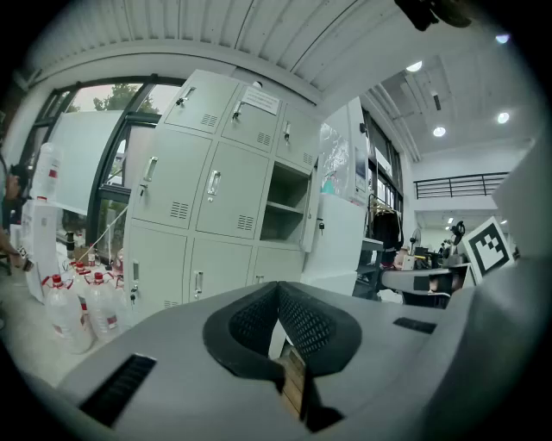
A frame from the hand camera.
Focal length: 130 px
1. What is the direct line distance between pixel (383,149) and pixel (217,205), in feet?
16.9
2. Need the camera-distance difference: pixel (383,149) minus pixel (212,182). [feet]
8.8
3. What depth would a depth sensor at the camera report for pixel (392,232), in feet?
6.7
4. Can you tell how far pixel (168,239) is from the camera, in feet?
1.6
5. I need the actual distance from pixel (168,239) to pixel (369,196), not the on-screen one. [feet]
10.0
6. If I'm looking through this camera, how far away is pixel (377,213), in feet?
7.7
7. Quick one: how much further out is pixel (369,196) than pixel (217,205), in feet?
5.6
